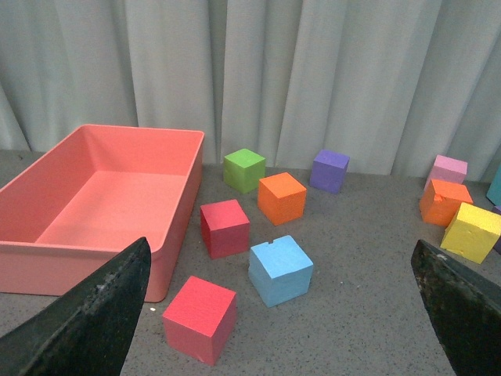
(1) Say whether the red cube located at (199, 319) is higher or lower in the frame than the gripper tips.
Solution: The red cube located at (199, 319) is lower in the frame.
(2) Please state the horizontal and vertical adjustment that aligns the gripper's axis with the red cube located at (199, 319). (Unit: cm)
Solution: That's 6.3cm left and 20.8cm down.
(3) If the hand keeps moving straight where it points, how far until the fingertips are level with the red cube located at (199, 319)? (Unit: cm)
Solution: 13.5cm along the approach axis.
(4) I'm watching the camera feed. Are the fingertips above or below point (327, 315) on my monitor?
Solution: The fingertips appear above point (327, 315) in the frame.
